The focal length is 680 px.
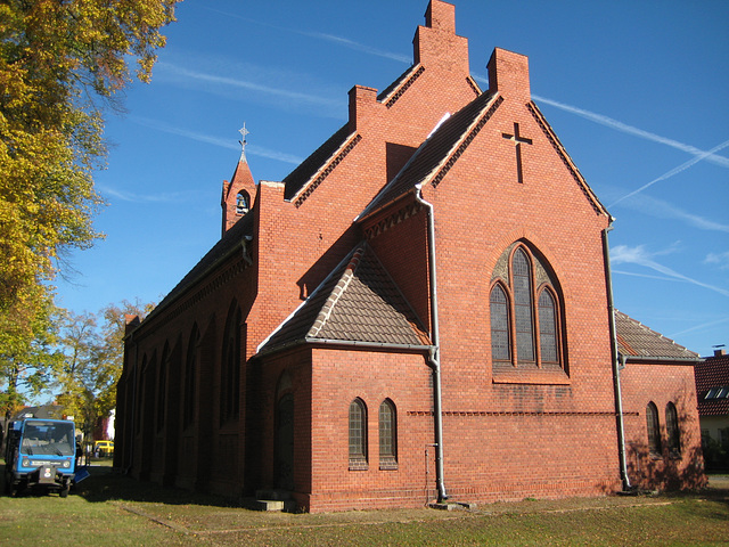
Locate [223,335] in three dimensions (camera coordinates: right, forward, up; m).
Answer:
(-4.43, 21.36, -1.95)

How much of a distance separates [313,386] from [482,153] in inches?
316

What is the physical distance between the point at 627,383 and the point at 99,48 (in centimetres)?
1705

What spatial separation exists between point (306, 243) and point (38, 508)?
9.22 metres

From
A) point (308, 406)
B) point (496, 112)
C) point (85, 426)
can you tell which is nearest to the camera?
point (308, 406)

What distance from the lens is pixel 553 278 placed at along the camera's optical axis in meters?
18.5

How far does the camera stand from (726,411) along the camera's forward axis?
35875 mm

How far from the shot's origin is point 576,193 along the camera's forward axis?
19531mm

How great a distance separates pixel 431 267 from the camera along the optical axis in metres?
16.6

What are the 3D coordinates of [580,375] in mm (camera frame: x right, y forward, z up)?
(5744, 18062, -2713)

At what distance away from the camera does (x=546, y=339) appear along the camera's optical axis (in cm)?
1806

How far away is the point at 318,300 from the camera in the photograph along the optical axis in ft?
56.5

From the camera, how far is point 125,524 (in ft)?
42.4

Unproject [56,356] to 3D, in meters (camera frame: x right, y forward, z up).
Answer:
(-19.16, 42.22, -5.14)

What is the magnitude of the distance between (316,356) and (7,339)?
16.3 meters

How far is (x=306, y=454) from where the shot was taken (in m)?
14.5

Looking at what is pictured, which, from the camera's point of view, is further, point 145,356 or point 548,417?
point 145,356

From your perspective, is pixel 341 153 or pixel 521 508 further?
pixel 341 153

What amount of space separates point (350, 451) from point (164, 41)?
11921mm

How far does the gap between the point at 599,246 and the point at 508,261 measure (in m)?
3.31

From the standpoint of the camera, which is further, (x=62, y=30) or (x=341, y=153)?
(x=341, y=153)

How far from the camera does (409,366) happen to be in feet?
51.6

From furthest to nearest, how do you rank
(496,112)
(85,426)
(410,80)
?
(85,426)
(410,80)
(496,112)
